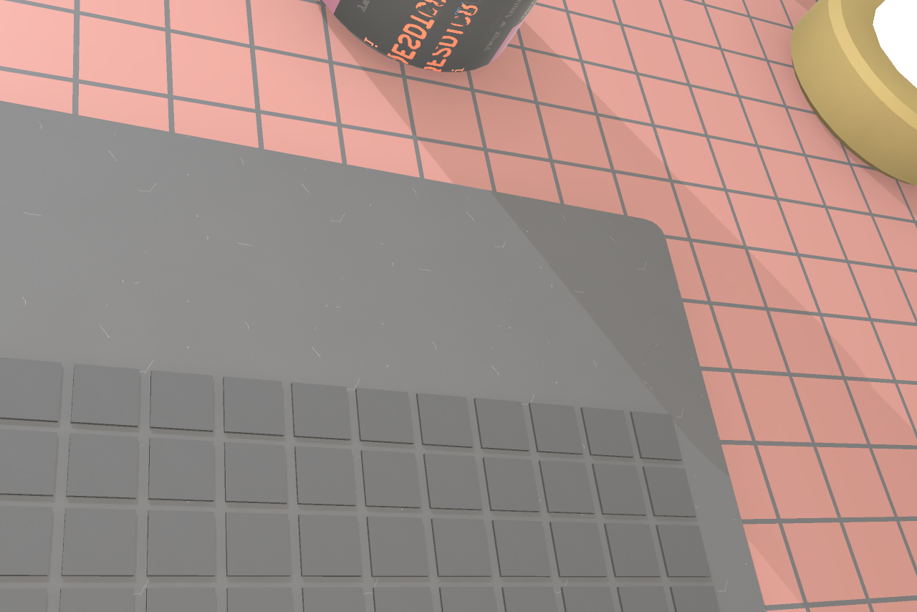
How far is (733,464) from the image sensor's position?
36.3 centimetres

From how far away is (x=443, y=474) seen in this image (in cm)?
29.4

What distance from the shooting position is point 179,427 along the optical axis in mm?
267

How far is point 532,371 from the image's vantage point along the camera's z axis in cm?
32.8

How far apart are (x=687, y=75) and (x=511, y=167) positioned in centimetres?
12.8

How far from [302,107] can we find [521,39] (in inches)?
4.54

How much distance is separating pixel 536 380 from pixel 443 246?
0.174ft

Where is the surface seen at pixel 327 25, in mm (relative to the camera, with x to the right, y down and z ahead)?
(-48, -104, 385)

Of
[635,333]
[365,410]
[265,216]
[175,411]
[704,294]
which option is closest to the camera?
[175,411]

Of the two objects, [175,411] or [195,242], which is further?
[195,242]

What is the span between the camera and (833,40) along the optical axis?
0.486 meters

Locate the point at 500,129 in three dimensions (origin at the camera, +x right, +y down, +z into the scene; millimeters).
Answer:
(16, -67, 397)

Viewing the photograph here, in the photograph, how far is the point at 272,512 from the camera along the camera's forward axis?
0.267m

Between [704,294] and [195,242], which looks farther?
[704,294]

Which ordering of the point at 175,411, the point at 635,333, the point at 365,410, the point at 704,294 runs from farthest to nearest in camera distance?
the point at 704,294 → the point at 635,333 → the point at 365,410 → the point at 175,411

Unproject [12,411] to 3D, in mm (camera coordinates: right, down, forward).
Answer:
(-107, 25, 250)

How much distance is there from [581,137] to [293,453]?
0.648 ft

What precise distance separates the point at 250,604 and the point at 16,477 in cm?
6.3

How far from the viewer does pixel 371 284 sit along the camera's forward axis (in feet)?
1.043

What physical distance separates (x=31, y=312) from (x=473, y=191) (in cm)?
15.2

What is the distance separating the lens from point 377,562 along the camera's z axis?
0.892 ft

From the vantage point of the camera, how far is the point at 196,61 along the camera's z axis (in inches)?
13.71
